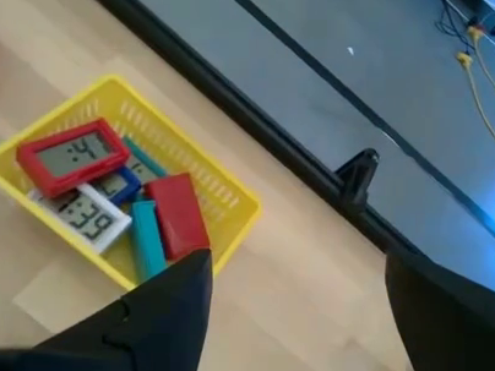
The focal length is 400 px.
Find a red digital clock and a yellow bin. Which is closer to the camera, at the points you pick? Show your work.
Red digital clock: pixel (68, 158), depth ≈ 26.0 cm
Yellow bin: pixel (112, 102), depth ≈ 30.1 cm
Comparison: 26.0 < 30.1
Closer to the camera: red digital clock
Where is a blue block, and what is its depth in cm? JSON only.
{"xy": [147, 243], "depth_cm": 27.8}
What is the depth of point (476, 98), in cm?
237.3
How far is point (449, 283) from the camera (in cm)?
8.1
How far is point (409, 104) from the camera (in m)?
2.04
